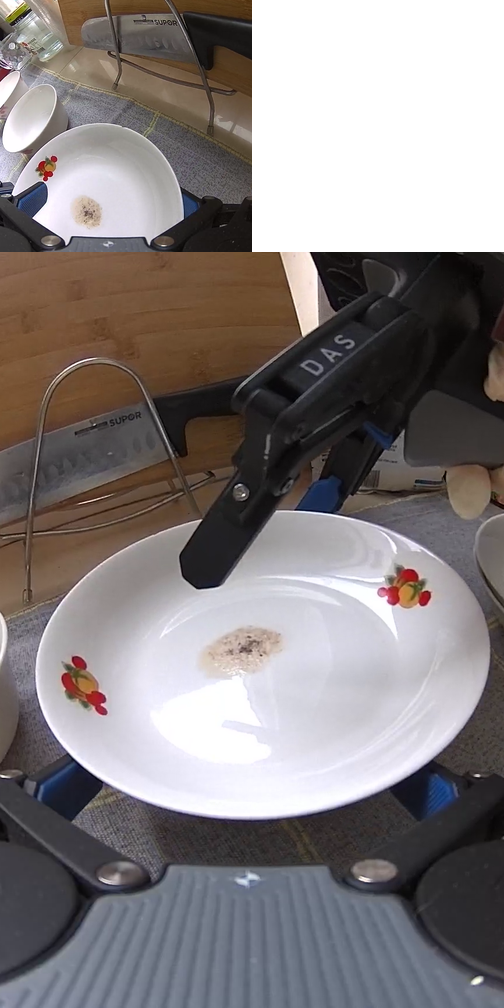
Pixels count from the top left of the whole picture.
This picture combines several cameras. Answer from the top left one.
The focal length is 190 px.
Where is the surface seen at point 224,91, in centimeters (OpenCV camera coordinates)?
(8.8, -3.1, 15.3)

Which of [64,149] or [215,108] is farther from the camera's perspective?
[215,108]

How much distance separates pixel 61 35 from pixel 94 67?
0.13 meters

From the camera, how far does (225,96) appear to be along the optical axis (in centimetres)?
19.6

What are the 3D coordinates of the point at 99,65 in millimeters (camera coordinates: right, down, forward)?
(-44, -103, 311)

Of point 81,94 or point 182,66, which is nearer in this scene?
point 182,66

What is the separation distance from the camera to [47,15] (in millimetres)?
312

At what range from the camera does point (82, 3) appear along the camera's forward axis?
0.20 metres

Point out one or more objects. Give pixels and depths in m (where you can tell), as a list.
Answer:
- glass (11, 52)
- jar (37, 36): 0.360 m

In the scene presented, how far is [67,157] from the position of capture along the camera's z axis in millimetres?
171

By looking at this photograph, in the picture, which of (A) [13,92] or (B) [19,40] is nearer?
(A) [13,92]

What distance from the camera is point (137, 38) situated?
0.573ft

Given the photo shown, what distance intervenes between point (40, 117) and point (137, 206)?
0.705 ft

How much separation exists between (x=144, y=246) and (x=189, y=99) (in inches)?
7.33

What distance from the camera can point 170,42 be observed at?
15.0 cm

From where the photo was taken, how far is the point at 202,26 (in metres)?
0.11

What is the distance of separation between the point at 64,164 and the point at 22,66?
421mm

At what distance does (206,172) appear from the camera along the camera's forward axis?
0.543 feet
